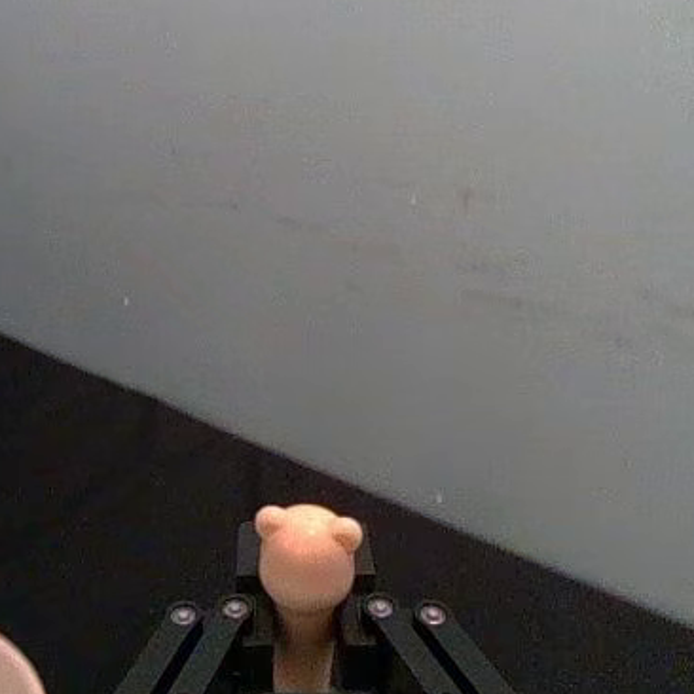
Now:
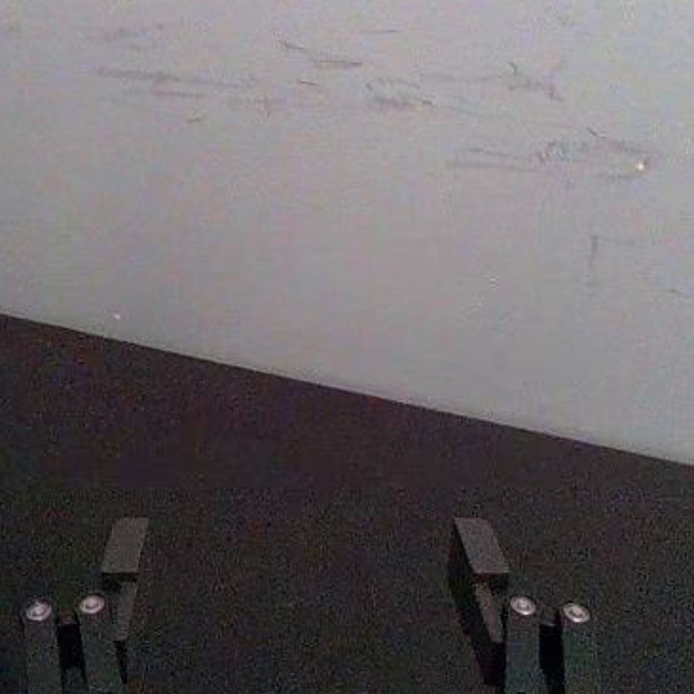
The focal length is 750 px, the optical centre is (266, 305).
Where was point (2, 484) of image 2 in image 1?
hidden
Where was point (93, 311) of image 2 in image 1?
[417, 490]
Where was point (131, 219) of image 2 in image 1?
[469, 417]
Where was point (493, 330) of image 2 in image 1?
out of view
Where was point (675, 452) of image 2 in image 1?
out of view
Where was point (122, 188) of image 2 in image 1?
[465, 390]
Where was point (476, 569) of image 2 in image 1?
on the gripper
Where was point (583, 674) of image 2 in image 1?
on the gripper
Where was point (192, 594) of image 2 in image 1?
out of view
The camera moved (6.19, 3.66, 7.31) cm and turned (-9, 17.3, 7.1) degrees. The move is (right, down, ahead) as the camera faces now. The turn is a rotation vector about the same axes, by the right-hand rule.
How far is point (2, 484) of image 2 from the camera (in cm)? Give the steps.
Match in image 1: hidden, so can't triangulate
Depth ≈ 34.2 cm
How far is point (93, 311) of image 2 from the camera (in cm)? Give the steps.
Match in image 1: (417, 490)
Lens distortion: small
Without the rotation = (417, 490) rotated by (9, -17.3, -7.1) degrees = (201, 361)
Parallax in x = 201 − 93 = 108 px
Pixels from centre = 201 − 266 = -65 px
Depth = (focal length × move right − pixels from centre × move ahead) ÷ parallax = (750 × 6.19 − (-65) × 7.31) ÷ 108 = (4642.5 − (-475.15)) ÷ 108 = 5117.65 ÷ 108 = 47.4 cm
